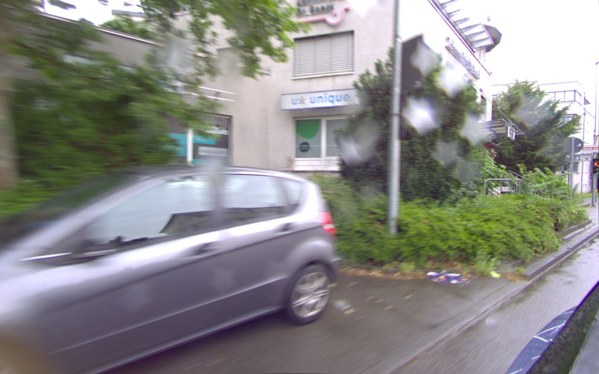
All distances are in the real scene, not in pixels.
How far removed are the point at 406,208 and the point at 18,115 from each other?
616cm

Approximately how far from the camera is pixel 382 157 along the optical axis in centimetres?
656

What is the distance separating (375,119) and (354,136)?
647 millimetres

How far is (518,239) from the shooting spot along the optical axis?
5.61m

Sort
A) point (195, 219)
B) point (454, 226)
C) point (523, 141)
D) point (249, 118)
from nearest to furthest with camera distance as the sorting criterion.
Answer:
point (195, 219), point (454, 226), point (249, 118), point (523, 141)

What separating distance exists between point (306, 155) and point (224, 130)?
10.9 feet

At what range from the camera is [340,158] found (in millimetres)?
7943

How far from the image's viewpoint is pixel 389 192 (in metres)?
5.62

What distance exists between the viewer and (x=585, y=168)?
41497 millimetres

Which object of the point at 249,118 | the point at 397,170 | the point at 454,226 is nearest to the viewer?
the point at 454,226

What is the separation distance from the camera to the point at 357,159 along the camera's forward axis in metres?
7.10

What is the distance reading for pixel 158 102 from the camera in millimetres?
4534

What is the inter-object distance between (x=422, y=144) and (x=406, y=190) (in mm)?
965

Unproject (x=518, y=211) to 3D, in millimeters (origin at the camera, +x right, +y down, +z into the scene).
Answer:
(4908, 591, 6809)

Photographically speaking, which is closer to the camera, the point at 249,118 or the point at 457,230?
the point at 457,230

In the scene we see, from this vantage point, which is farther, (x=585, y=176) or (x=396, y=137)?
(x=585, y=176)

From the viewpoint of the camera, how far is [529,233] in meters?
5.77

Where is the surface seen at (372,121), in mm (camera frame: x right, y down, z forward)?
(1678, -1296, 6762)

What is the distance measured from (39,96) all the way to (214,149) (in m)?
6.55

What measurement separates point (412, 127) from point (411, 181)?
3.47ft

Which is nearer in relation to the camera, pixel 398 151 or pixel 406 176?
pixel 398 151

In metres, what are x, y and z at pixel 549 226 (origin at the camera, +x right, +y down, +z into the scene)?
(5.72, 0.93, 6.97)

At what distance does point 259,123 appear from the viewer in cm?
1240
